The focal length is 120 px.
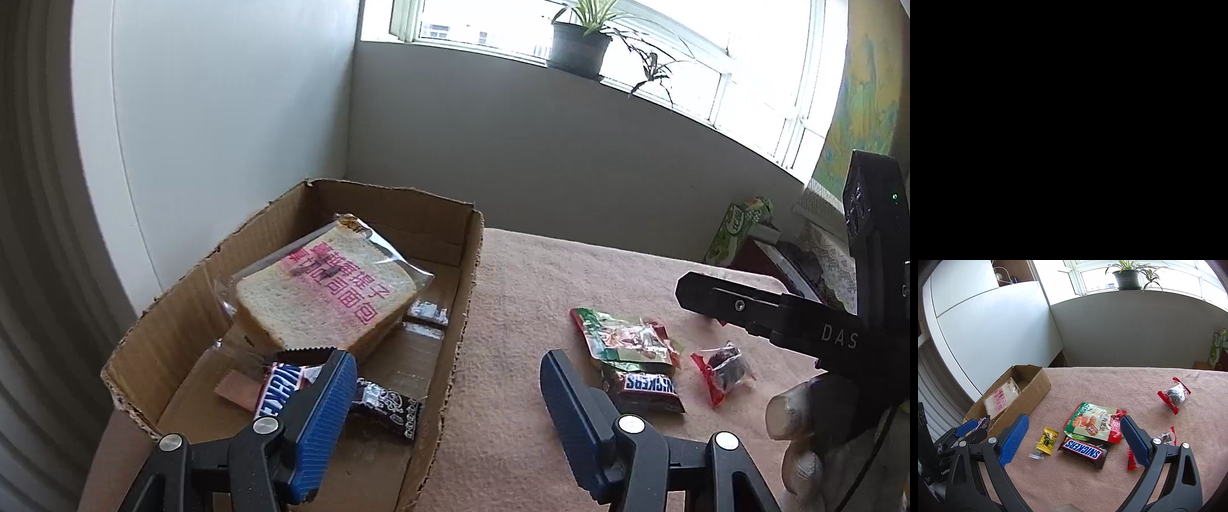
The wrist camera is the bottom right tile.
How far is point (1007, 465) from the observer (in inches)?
6.61

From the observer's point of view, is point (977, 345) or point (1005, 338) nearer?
point (977, 345)

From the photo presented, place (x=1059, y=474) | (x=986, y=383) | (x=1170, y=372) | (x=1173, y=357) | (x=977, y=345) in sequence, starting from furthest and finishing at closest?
(x=1173, y=357), (x=986, y=383), (x=977, y=345), (x=1170, y=372), (x=1059, y=474)

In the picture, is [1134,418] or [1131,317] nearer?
[1134,418]

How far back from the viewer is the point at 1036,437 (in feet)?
0.688

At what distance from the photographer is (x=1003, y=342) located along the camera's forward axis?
408mm

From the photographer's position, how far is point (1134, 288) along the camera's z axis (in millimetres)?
412

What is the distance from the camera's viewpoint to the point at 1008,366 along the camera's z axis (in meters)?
0.445

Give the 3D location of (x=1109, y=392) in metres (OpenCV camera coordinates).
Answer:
(0.075, 0.022, 0.244)

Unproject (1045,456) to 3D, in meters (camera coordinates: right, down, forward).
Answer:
(-0.050, 0.129, 0.175)

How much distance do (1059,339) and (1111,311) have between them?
0.396m

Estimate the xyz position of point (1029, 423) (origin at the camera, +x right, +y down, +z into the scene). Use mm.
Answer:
(-97, 91, 241)

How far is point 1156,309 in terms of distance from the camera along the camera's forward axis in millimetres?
431

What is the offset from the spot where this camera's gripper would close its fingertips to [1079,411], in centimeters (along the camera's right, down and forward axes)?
(1.1, 1.9, 9.2)

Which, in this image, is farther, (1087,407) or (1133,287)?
(1133,287)

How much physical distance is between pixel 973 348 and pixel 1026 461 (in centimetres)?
38.7

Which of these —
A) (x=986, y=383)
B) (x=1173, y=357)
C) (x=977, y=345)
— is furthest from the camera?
(x=1173, y=357)

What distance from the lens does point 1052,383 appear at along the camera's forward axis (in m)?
0.326

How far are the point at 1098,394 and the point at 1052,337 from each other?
58.2 centimetres

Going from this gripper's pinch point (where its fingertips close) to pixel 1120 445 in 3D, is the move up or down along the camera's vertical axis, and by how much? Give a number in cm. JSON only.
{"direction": "down", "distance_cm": 6.2}

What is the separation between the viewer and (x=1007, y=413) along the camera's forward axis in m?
0.202

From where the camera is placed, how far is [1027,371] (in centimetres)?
33.7

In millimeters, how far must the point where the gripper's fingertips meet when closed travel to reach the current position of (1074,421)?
78

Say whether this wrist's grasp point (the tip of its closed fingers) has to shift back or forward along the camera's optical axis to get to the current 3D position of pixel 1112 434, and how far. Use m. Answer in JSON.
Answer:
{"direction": "forward", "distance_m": 0.035}

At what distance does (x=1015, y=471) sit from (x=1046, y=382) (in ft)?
0.717

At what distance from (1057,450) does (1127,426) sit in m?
0.141

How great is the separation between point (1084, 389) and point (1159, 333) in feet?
1.974
